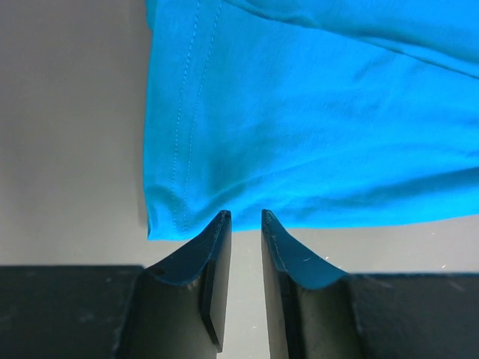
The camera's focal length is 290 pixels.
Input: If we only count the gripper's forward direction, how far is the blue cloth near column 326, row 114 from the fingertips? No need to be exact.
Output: 0.04 m.
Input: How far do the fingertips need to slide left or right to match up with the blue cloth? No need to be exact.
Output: Right 0.04 m.
